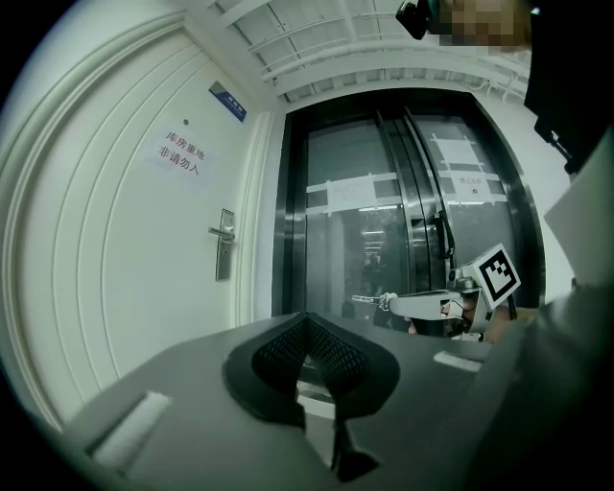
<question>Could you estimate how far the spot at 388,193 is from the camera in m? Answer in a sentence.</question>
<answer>The spot at 388,193 lies at roughly 0.823 metres from the camera.</answer>
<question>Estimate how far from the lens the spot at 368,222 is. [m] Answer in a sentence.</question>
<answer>The image puts the spot at 368,222 at a depth of 0.847 metres.</answer>
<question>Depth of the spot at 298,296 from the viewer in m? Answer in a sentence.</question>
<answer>The spot at 298,296 has a depth from the camera of 0.940 metres.</answer>
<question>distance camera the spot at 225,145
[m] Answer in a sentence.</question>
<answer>Along the camera's viewing axis, the spot at 225,145 is 0.588 metres out.</answer>
